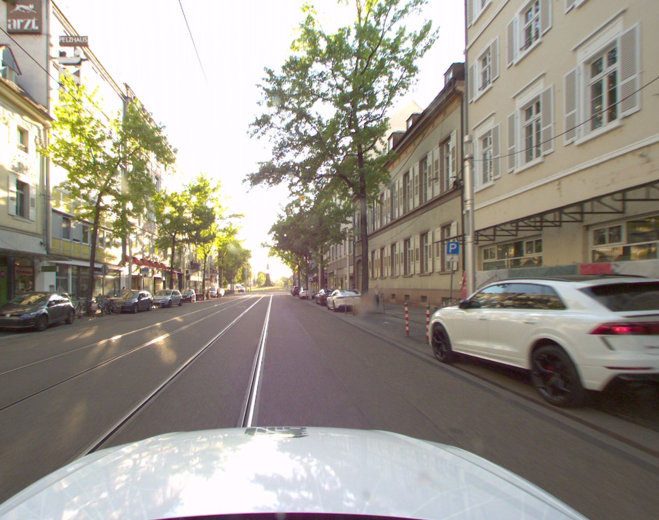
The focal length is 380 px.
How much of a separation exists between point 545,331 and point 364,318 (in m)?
13.1

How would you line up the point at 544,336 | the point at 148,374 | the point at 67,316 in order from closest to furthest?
the point at 544,336
the point at 148,374
the point at 67,316

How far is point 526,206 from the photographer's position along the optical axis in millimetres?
14937

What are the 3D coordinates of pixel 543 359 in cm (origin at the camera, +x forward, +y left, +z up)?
(568, -289, -138)

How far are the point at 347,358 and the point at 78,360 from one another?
5738 mm

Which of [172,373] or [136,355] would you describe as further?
[136,355]

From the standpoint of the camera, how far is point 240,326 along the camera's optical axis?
13819 millimetres

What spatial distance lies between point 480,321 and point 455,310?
0.94 meters

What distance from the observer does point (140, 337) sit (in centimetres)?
1069

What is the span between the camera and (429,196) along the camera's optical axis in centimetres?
2328

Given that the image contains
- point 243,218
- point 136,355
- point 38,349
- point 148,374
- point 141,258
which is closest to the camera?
point 148,374

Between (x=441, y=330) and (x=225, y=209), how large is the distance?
155ft

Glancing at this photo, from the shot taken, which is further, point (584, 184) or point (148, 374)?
point (584, 184)

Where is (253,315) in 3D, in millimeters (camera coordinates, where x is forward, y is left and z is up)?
(19183, 4049, -2879)

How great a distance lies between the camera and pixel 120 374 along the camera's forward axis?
5.93 meters

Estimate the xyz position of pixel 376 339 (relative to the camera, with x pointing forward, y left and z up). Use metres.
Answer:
(11.28, -1.29, -2.32)

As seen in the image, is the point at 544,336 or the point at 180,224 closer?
the point at 544,336

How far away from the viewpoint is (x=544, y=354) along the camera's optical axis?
561 centimetres

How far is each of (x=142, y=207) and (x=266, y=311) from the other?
32.1 ft

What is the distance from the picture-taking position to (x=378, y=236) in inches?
1326

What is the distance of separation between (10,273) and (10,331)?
787cm

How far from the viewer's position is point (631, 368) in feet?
15.5

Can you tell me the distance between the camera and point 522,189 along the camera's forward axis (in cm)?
1506
